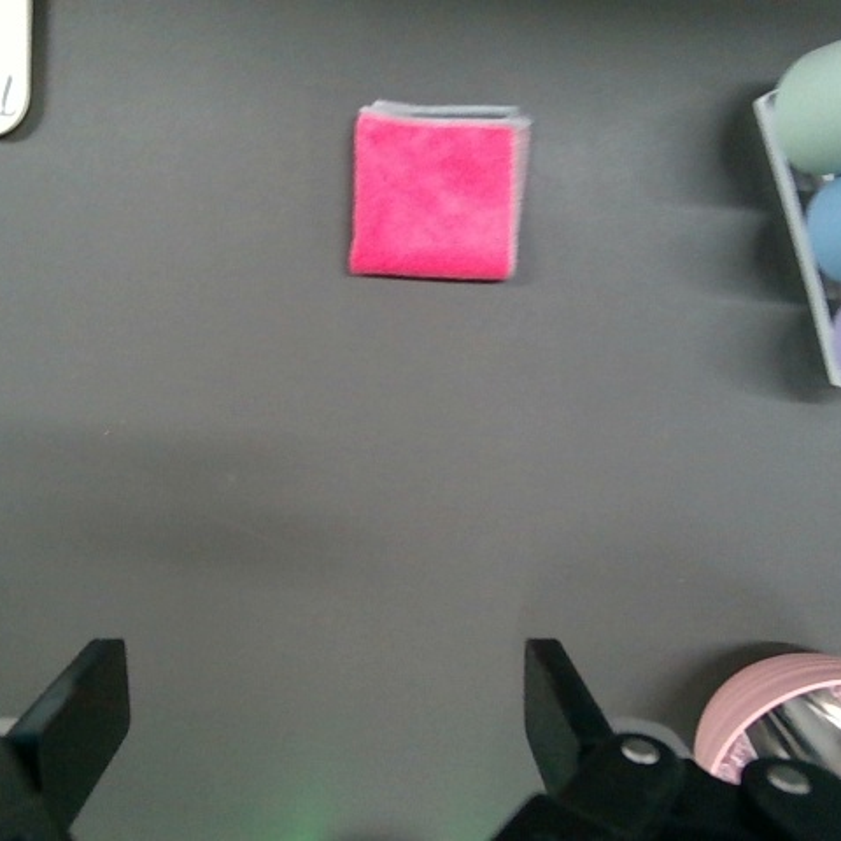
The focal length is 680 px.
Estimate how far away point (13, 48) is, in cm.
50.1
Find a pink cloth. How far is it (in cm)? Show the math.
Position in the image: (440, 170)
Edge pixels: (435, 278), (442, 106)
Size in the image = √((442 − 435)² + (278 − 106)²) = 172 px
Real size ≈ 12.2 cm
Depth = focal length × real size ÷ size in the image = 680 × 12.2 ÷ 172 = 48.2 cm
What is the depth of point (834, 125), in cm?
39.8
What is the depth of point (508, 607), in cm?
57.5
